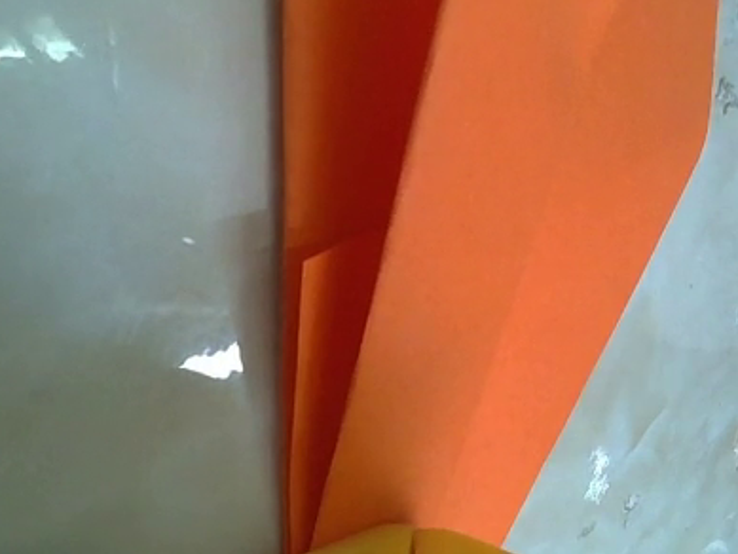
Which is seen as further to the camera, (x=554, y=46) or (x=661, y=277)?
(x=661, y=277)

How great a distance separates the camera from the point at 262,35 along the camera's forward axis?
0.068 meters

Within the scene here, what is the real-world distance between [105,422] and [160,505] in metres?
0.011

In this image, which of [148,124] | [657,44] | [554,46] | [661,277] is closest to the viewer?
[148,124]

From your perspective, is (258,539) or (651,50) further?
(651,50)

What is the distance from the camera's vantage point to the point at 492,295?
0.306 feet

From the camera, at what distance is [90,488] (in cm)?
6.5

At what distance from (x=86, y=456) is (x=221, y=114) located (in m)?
0.032

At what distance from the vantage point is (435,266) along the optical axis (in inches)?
3.29

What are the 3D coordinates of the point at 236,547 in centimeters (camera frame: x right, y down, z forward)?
(-1.4, 2.8, 7.8)

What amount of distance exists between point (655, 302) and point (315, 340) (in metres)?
0.083

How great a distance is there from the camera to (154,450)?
0.069 meters

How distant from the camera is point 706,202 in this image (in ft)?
0.466

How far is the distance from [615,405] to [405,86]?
80 mm

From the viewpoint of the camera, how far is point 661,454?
0.151m

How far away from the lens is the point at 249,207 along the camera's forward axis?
2.78 inches

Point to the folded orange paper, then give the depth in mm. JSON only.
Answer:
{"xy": [553, 169], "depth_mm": 98}

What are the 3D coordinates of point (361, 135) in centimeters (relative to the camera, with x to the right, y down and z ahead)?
(-0.1, -1.4, 7.5)
